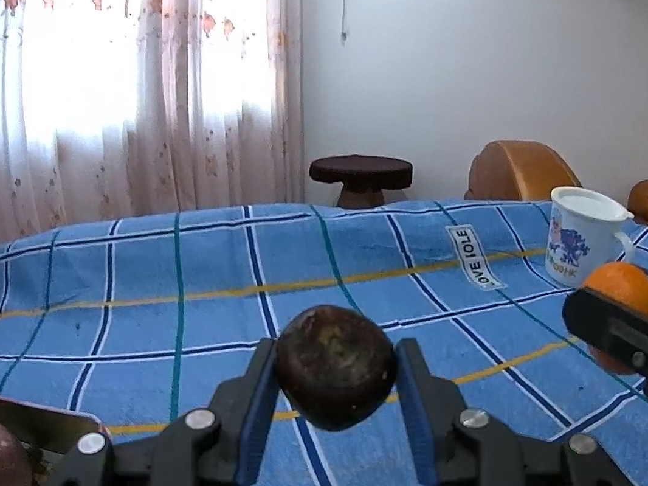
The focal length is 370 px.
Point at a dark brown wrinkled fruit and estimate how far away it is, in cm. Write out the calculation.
Location: (335, 359)
Edges: (291, 321), (377, 408)
Size in pixels = sqrt((377 - 291)^2 + (408 - 321)^2) = 122 px
Physical size: about 3.7 cm
Depth = focal length * physical size / size in pixels = 370 * 3.7 / 122 = 11.2 cm
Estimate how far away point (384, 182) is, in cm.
203.3
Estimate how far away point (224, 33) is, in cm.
150.9
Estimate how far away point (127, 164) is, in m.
1.166
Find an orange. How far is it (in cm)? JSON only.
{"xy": [622, 281], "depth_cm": 10.7}
